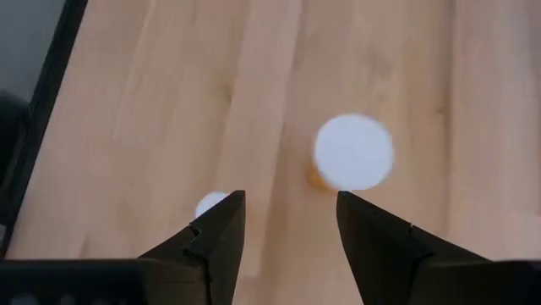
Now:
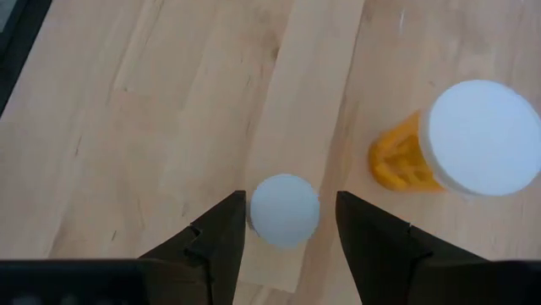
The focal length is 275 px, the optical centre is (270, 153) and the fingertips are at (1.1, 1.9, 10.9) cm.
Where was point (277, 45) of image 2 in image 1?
[231, 93]
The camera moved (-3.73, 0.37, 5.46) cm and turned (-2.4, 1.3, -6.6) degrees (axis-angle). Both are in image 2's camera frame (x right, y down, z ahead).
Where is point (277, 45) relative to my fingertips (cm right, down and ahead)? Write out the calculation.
In image 1: (231, 93)
Lens distortion: small
With the camera's turn undone = (231, 93) rotated by (2.4, -1.3, 6.6) degrees = (232, 76)
Shift in x = 232 - 277 = -45 px
Pixels from centre = 232 - 270 = -38 px
Depth = (focal length · move right - pixels from centre · move ahead) / shift = (275 · (-3.73) - (-38) · 5.46) / (-45) = (-1025.75 - (-207.48)) / (-45) = -818.27 / (-45) = 18.2 cm
Right of the camera = (x - centre x) · depth / focal length = (277 - 270) · 18.2 / 275 = 0.5 cm
Down from the camera = (y - centre y) · depth / focal length = (45 - 153) · 18.2 / 275 = -7.1 cm
Offset = (right, down, depth) - fingertips = (0.5, -7.1, 18.2) - (1.1, 1.9, 10.9) = (-0.6, -9.0, 7.3) cm
Would the fingertips close on that exact spot? no
